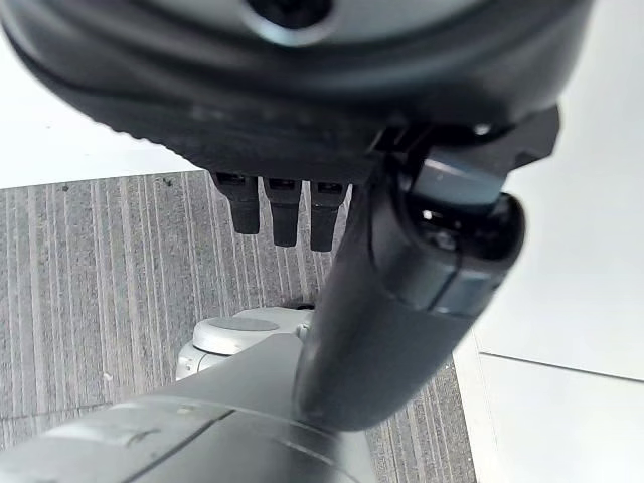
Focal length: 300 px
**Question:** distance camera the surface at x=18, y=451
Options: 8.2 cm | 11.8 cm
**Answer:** 8.2 cm

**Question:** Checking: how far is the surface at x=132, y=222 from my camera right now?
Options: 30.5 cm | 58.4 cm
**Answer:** 58.4 cm

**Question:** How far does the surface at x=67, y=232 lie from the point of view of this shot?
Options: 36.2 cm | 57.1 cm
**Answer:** 57.1 cm

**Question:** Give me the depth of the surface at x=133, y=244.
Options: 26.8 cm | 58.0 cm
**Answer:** 58.0 cm

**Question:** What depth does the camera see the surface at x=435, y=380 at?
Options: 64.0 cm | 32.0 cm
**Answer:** 64.0 cm

